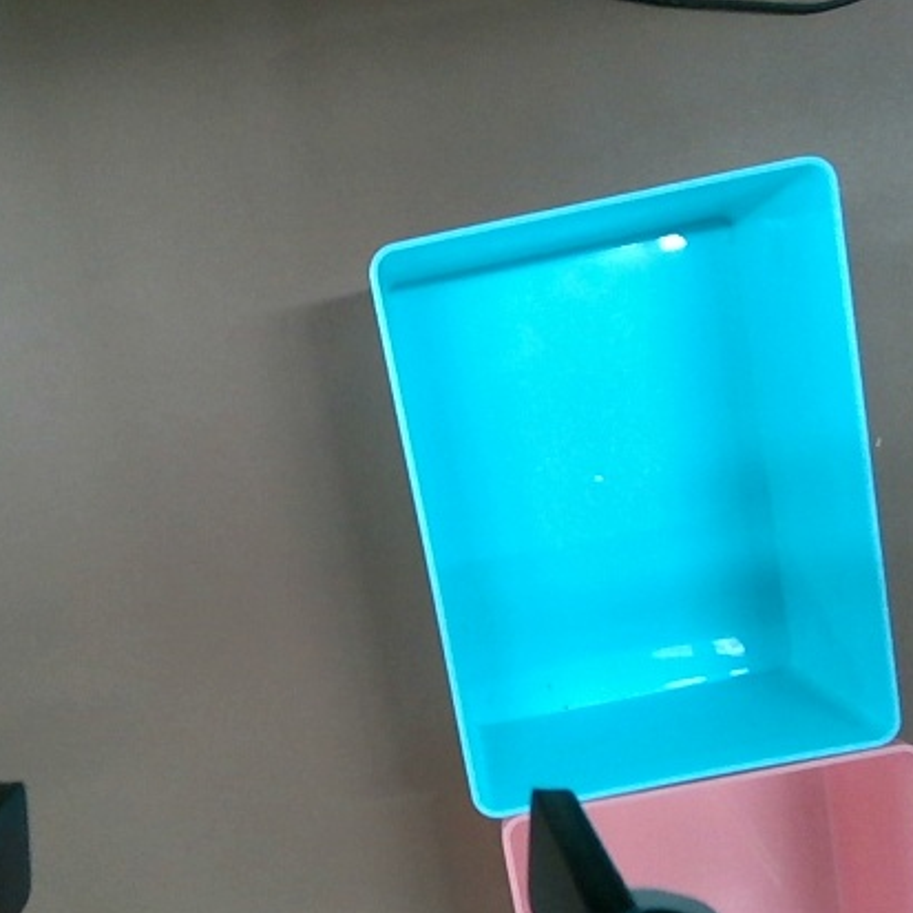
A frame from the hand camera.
[request] Is the blue bin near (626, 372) on the gripper's right or left side?
[reply] Right.
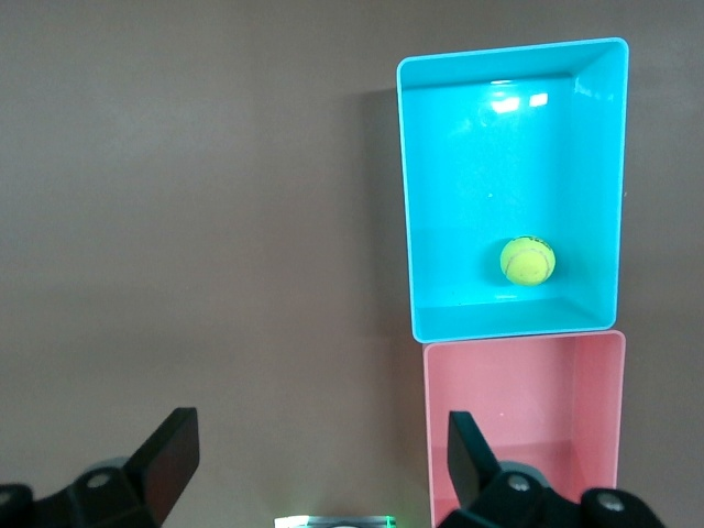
[request] Is the tennis ball on the gripper's right or left side?
[reply] Right.
